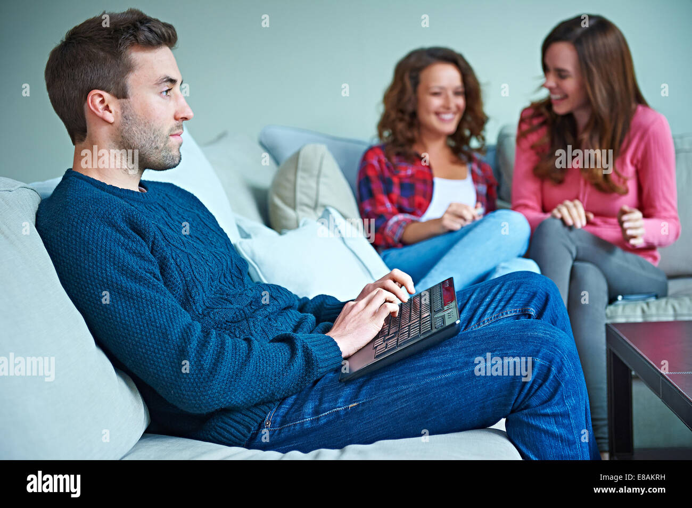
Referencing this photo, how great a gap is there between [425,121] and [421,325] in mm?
1395

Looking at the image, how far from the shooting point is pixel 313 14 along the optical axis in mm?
2521

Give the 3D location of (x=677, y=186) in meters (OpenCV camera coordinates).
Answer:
(1.24, -0.25, 2.18)

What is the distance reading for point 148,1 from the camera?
218 centimetres

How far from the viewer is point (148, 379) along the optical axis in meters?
0.84

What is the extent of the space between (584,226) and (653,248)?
230 mm

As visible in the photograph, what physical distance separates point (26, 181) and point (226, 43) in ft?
3.67

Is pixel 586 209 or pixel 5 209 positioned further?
pixel 586 209

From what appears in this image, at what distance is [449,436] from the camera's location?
2.82ft

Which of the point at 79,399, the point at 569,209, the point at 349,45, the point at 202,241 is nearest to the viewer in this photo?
the point at 79,399

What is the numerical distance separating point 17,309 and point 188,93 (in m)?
1.83

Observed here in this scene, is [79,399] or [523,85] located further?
[523,85]

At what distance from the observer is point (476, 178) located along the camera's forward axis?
220 cm

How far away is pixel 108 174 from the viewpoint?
1028mm

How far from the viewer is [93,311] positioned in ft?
2.70

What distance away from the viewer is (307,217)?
1.78m

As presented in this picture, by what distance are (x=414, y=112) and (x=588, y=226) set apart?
30.0 inches

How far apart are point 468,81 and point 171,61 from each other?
1.41 meters

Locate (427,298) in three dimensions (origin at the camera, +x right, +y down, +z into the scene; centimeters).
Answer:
(15, 8, 105)

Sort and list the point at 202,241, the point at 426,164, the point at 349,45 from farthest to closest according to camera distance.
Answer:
the point at 349,45 > the point at 426,164 > the point at 202,241

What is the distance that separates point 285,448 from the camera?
89 centimetres

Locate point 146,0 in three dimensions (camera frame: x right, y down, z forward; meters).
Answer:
(-0.74, -0.95, 2.17)

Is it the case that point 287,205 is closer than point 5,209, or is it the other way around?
point 5,209
